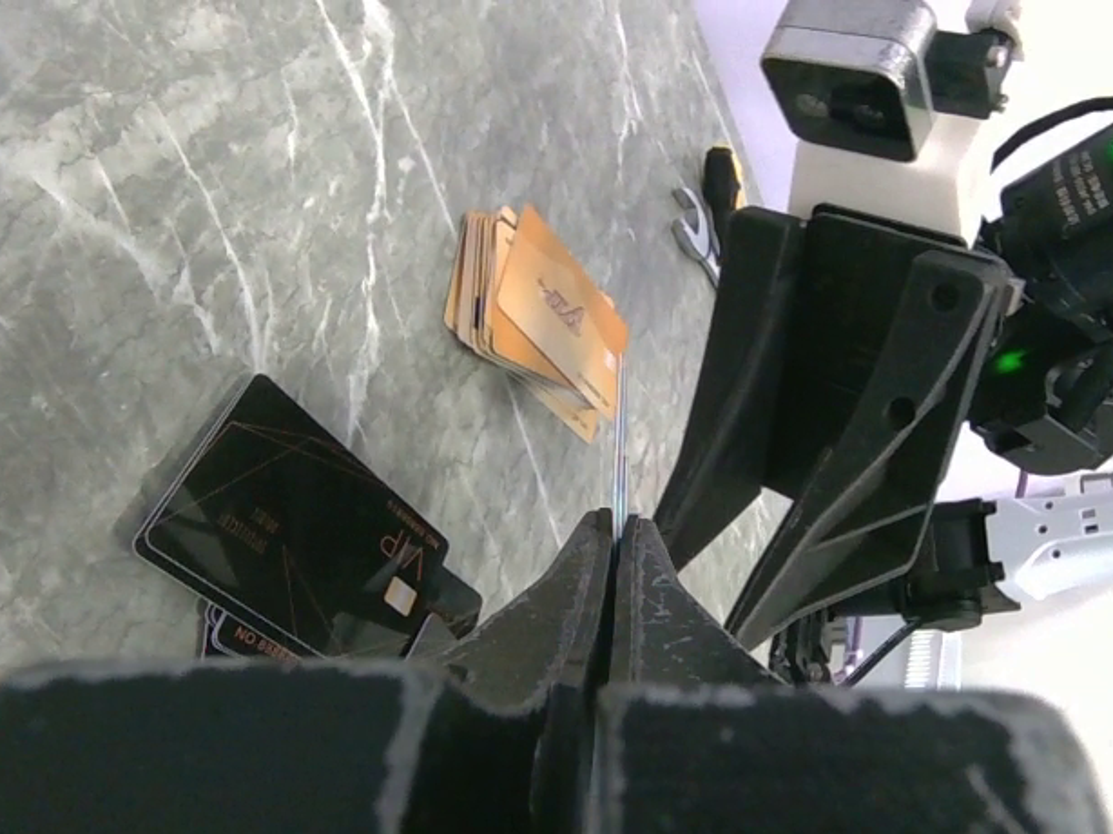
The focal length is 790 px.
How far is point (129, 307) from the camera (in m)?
0.18
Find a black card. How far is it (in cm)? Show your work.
Location: (281, 530)
Endpoints: (213, 642), (369, 470)
Size in the image = sqrt((369 - 213)^2 + (642 - 470)^2) = 232 px
Physical size: about 6.4 cm
Depth = focal length * physical size / size in the image = 790 * 6.4 / 232 = 21.8 cm
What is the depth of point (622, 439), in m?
0.40
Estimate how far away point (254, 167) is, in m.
0.22
